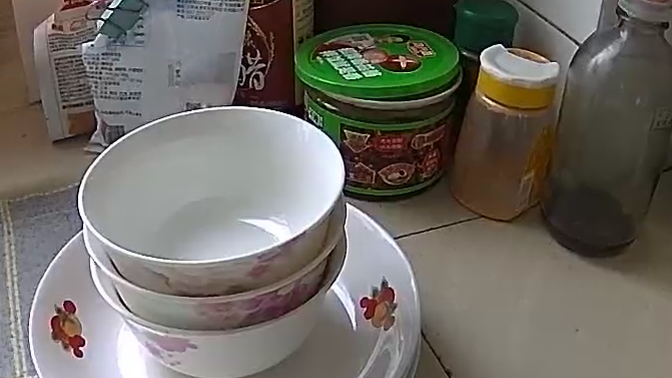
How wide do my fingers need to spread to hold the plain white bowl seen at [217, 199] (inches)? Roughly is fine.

4in

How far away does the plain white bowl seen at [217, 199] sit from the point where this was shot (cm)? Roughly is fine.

34cm

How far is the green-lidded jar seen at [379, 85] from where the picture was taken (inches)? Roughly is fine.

16in

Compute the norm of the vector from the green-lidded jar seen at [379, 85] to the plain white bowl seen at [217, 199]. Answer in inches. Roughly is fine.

5in

